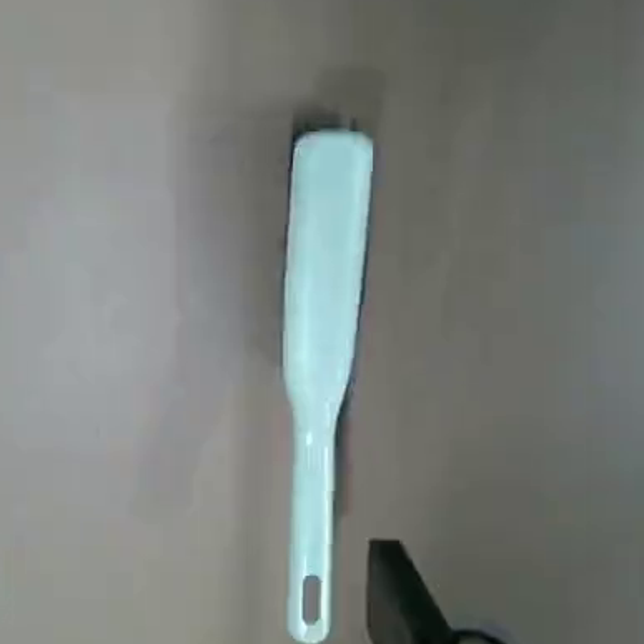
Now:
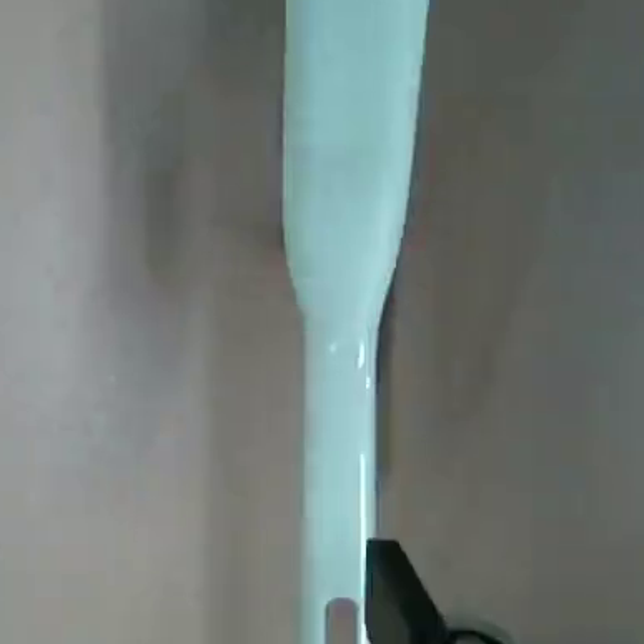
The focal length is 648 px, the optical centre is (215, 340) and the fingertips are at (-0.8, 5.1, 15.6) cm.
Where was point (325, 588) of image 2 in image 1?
[302, 570]
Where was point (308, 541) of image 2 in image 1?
[293, 545]
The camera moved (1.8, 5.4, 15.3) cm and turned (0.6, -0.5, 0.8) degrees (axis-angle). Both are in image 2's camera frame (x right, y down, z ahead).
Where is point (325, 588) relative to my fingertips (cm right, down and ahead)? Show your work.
Match in image 1: (302, 570)
Lens distortion: small, but the point shifts too little to triangulate reliably
Depth: about 24.1 cm
Right of the camera = (x - centre x) * depth / focal length = (325 - 215) * 24.1 / 648 = 4.1 cm
Down from the camera = (y - centre y) * depth / focal length = (588 - 340) * 24.1 / 648 = 9.2 cm
From the fingertips = (right, down, depth) - fingertips = (4.1, 9.2, 24.1) - (-0.8, 5.1, 15.6) = (4.9, 4.1, 8.5) cm
Between the fingers? no
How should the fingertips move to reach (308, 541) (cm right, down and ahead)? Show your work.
Match in image 1: (293, 545)
Lens distortion: small, but the point shifts too little to triangulate reliably
Depth: about 24.0 cm
Right of the camera = (x - centre x) * depth / focal length = (308 - 215) * 24.0 / 648 = 3.4 cm
Down from the camera = (y - centre y) * depth / focal length = (541 - 340) * 24.0 / 648 = 7.4 cm
From the fingertips = (right, down, depth) - fingertips = (3.4, 7.4, 24.0) - (-0.8, 5.1, 15.6) = (4.2, 2.3, 8.4) cm
Between the fingers? no
